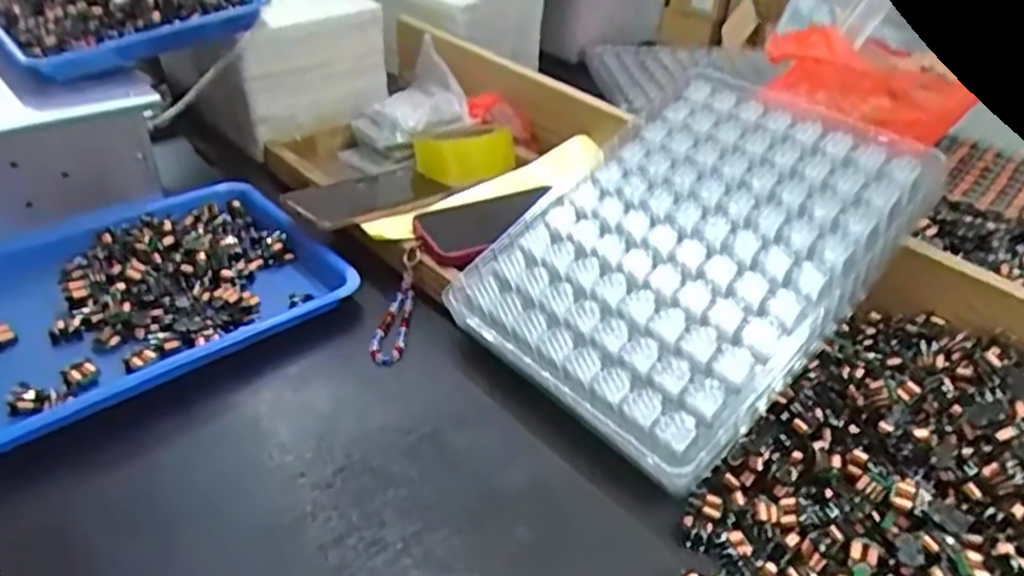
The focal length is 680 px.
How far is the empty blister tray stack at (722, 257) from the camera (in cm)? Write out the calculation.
Endpoints: (932, 147), (645, 470)
Real size ~ 35.6 cm
Apparent size = sqrt((932 - 645)**2 + (470 - 147)**2) = 432 px
Distance from the camera = focal length * real size / apparent size = 680 * 35.6 / 432 = 56.0 cm
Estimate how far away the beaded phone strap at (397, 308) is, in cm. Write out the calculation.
Endpoints: (419, 244), (374, 363)
Real size ~ 11.3 cm
Apparent size = sqrt((419 - 374)**2 + (363 - 244)**2) = 127 px
Distance from the camera = focal length * real size / apparent size = 680 * 11.3 / 127 = 60.5 cm
